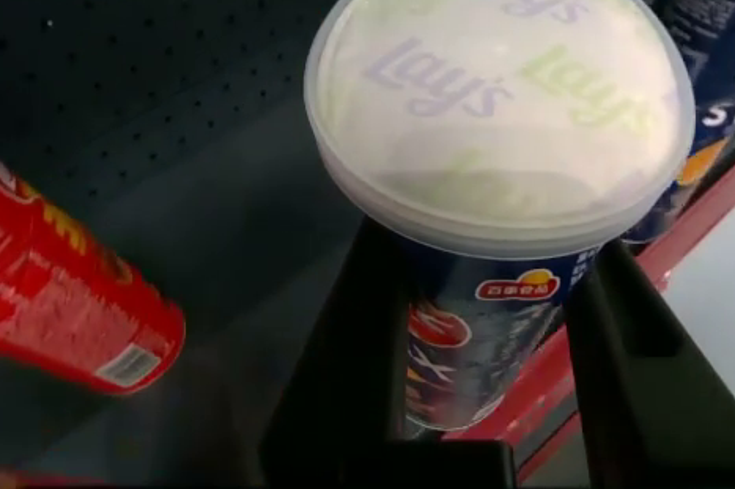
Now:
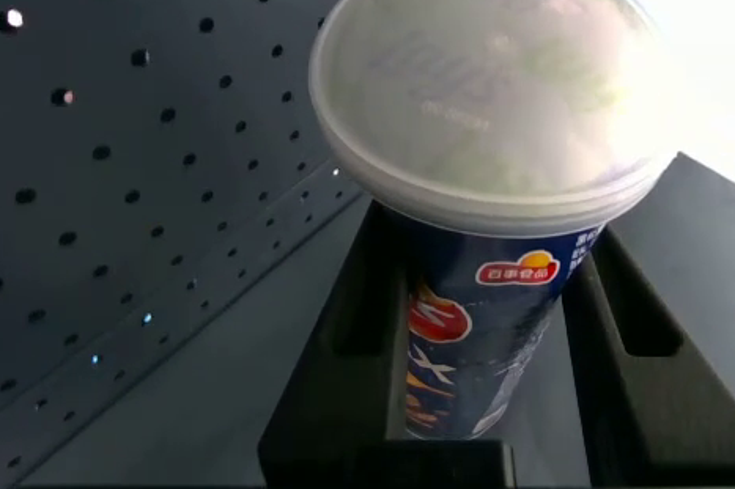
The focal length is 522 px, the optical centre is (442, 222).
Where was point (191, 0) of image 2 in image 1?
out of view
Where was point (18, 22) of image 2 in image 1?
out of view
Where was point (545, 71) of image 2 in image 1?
moved
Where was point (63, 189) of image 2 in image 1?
out of view
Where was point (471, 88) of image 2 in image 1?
moved
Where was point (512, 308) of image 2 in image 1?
on the gripper
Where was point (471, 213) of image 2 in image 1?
moved
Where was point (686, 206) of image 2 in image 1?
hidden
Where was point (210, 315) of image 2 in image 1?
hidden
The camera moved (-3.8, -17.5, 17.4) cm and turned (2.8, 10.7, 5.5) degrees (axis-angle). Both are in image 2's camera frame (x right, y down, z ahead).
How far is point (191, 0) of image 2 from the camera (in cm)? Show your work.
Match in image 1: out of view, so can't triangulate
Estimated depth ≈ 18.8 cm
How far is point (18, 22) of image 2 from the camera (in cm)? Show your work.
Match in image 1: out of view, so can't triangulate
Estimated depth ≈ 15.2 cm
